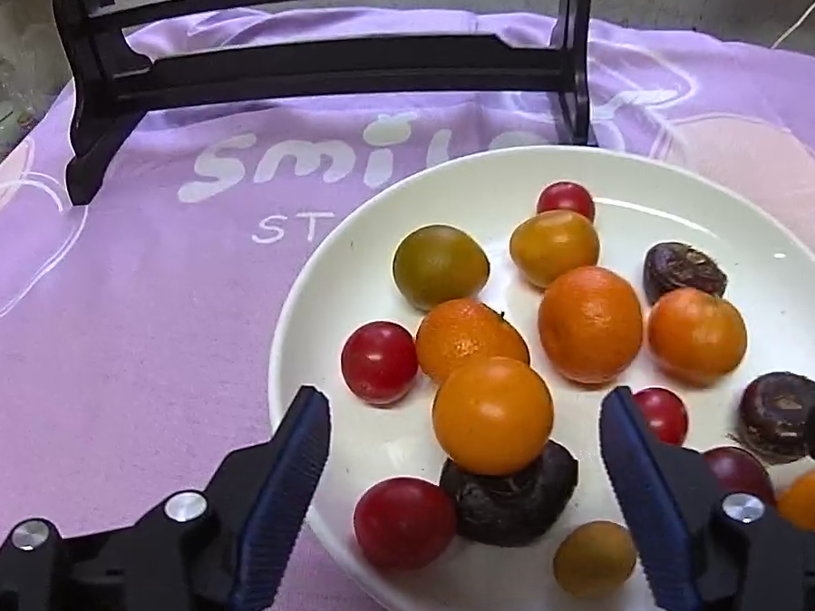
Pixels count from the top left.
estimated width of the smooth orange near (589, 315): 4 cm.
3D distance between the smooth orange near (589, 315) and the white plate near (489, 602): 11 cm.
